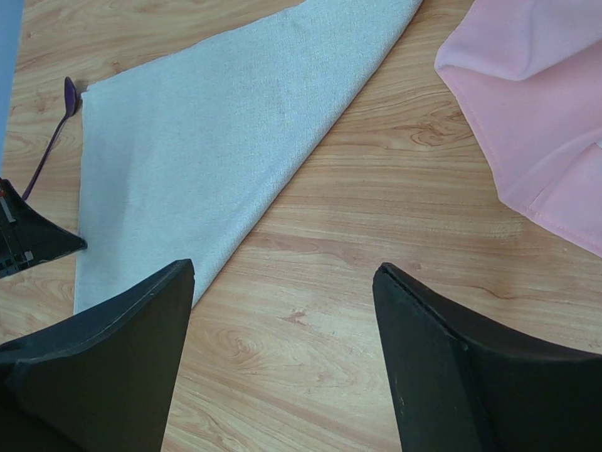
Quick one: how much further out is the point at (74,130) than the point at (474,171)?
10.1 inches
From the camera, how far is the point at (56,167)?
22.1 inches
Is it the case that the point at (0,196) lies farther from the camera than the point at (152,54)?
No
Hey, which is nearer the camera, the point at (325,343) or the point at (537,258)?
The point at (537,258)
